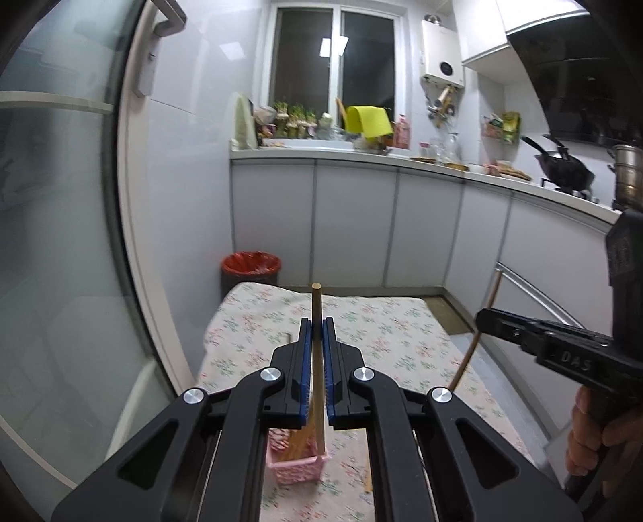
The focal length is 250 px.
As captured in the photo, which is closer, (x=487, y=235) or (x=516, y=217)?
(x=516, y=217)

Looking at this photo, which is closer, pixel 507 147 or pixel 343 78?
pixel 507 147

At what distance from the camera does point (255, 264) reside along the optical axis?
1.10m

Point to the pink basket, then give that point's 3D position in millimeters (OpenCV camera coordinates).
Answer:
(299, 468), at (-21, 247, 226)

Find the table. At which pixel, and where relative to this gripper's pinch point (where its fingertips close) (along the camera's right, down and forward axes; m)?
[386, 321], offset (0.190, 0.119, 0.517)

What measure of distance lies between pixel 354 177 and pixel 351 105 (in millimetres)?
879

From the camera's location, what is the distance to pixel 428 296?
4.517 ft

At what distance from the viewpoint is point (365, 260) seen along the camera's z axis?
1.25 m

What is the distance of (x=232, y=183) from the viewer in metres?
1.06

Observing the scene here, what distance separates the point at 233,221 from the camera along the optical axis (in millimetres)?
1137

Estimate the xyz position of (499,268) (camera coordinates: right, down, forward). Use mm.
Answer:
(789, 11, 858)

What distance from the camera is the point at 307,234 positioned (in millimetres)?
1181

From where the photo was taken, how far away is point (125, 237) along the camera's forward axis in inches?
9.29

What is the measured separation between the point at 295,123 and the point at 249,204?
0.77 metres

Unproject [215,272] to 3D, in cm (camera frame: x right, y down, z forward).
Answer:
(-40.6, 2.8, 93.0)

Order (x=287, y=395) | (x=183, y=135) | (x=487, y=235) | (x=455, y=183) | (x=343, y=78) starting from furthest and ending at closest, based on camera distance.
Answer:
(x=343, y=78) → (x=455, y=183) → (x=487, y=235) → (x=183, y=135) → (x=287, y=395)

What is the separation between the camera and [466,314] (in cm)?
110.7

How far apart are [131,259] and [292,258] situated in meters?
0.98

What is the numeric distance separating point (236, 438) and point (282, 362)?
0.129 ft
